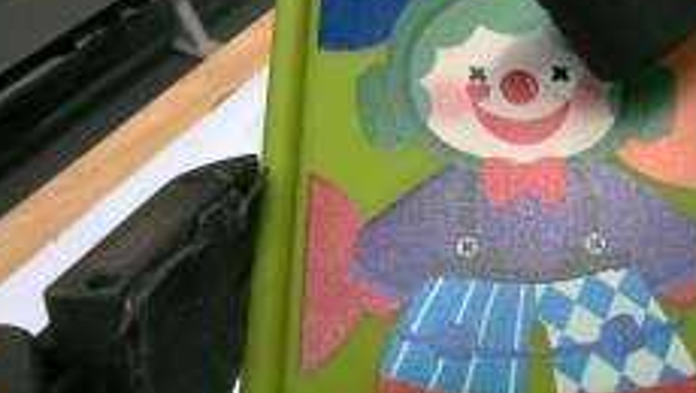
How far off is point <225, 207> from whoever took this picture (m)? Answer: 0.078 m
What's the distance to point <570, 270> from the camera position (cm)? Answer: 7.8 cm
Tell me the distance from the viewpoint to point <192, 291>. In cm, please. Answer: 7.1 cm
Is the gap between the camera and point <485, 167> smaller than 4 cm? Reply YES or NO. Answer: NO
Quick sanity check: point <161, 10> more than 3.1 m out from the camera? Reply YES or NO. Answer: NO
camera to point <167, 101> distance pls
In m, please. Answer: 0.528 m
